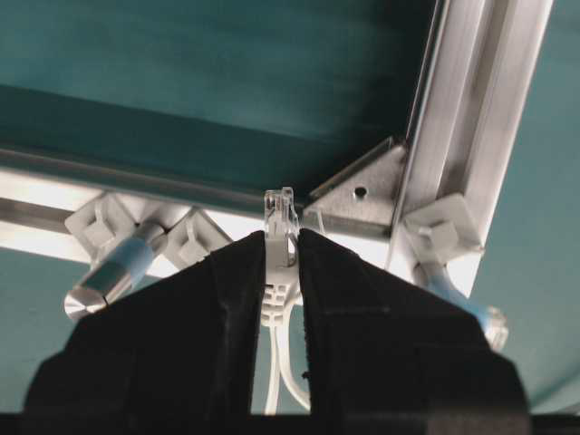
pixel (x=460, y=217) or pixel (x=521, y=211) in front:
Pixel (x=460, y=217)
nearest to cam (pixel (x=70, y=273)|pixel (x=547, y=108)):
Pixel (x=547, y=108)
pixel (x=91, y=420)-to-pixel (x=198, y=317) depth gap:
2.1 cm
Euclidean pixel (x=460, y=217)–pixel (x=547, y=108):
5.6 cm
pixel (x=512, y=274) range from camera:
22.1 cm
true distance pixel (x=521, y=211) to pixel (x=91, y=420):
18.3 cm
